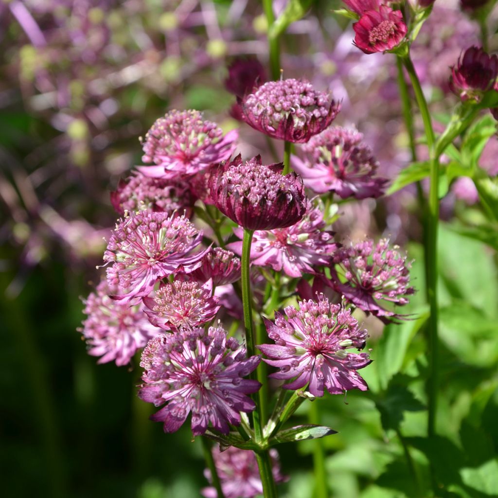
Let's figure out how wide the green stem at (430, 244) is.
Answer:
That'd be about 0.3 cm.
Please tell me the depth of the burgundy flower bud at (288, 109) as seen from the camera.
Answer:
26.9 cm or so.
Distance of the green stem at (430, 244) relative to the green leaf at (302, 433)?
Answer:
Close to 8.4 cm.
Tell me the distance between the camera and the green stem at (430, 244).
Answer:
It's 30.1 cm away.
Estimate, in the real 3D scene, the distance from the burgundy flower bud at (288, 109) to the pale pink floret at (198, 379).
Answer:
Looks like 8.0 cm.
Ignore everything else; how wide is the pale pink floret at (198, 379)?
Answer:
My estimate is 3.0 cm.
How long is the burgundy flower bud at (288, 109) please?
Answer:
Somewhere around 2.8 cm.
